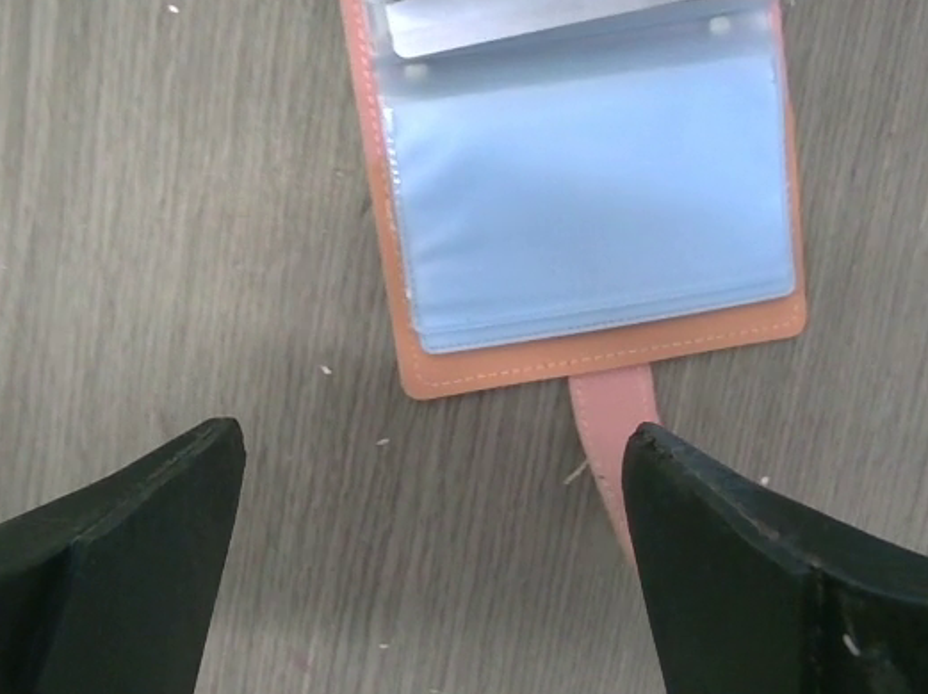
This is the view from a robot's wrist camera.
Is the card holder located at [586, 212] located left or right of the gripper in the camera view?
Right.
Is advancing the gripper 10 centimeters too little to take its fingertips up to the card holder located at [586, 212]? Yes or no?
No.
